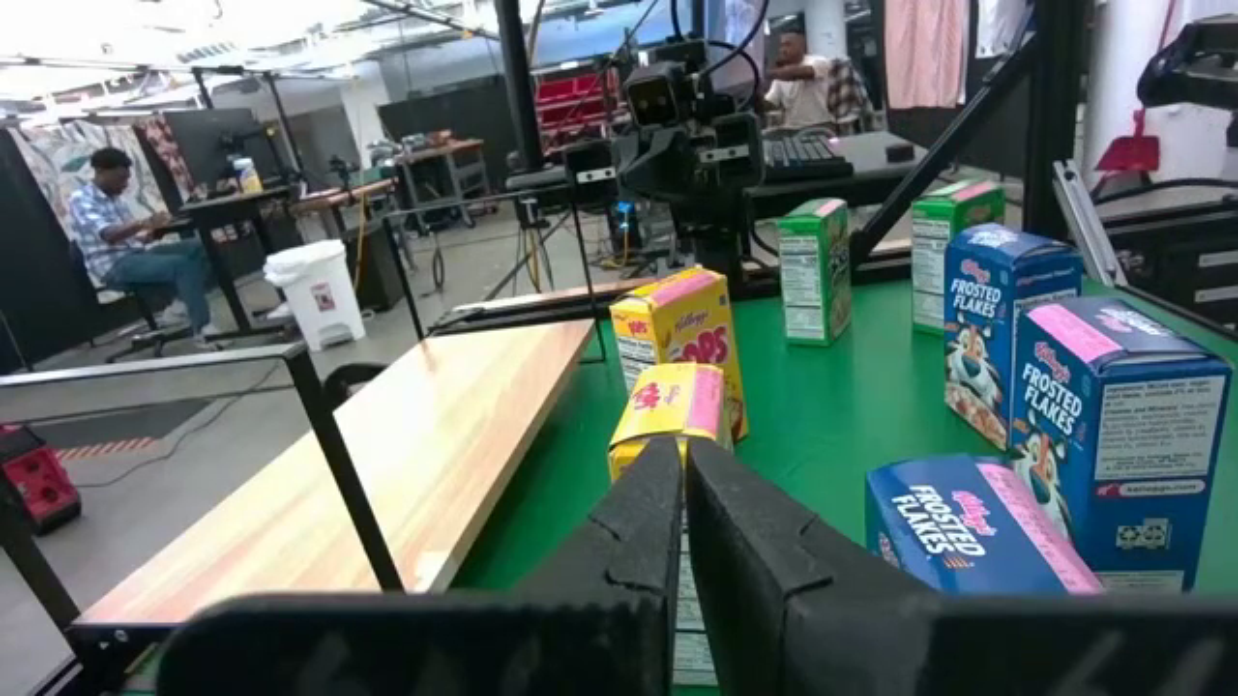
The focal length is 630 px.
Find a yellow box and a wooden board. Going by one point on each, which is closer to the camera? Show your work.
Yellow box: pixel (672, 316), depth ≈ 39.2 cm
Wooden board: pixel (440, 422), depth ≈ 46.8 cm
Depths: 39.2 < 46.8
Closer to the camera: yellow box
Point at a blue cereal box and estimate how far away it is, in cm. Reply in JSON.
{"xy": [1012, 269], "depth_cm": 34.5}
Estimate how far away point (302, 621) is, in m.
0.035
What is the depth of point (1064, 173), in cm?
65.8
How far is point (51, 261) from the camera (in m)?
4.223
